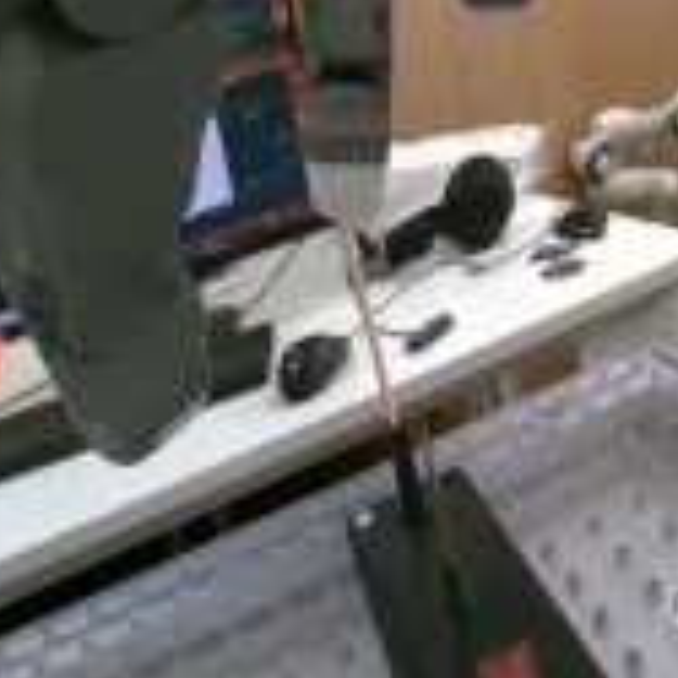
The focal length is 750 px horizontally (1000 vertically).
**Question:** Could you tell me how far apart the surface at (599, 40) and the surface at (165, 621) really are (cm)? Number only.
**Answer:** 266.1

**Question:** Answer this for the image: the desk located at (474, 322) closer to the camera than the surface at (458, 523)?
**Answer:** No.

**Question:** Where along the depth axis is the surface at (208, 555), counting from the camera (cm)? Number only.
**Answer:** 44.6

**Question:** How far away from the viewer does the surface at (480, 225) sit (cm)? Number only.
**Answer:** 103.4

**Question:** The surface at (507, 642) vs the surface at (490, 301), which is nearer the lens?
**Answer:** surface at (507, 642)

